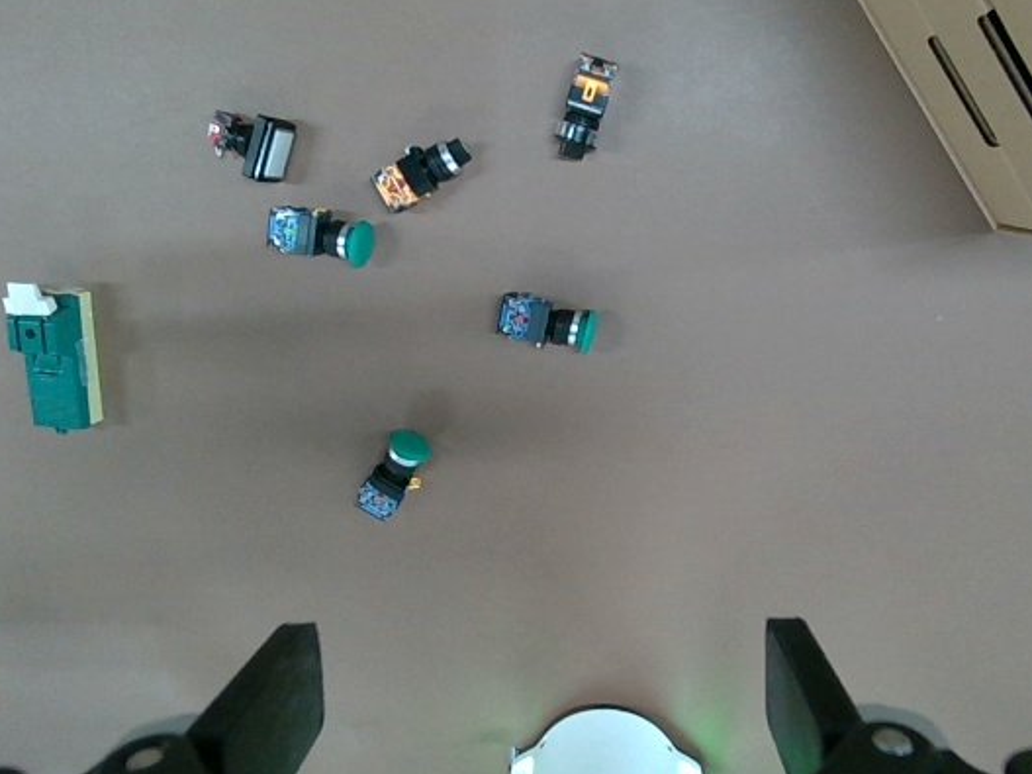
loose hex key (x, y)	no loose hex key in this image
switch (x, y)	51,357
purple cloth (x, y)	not visible
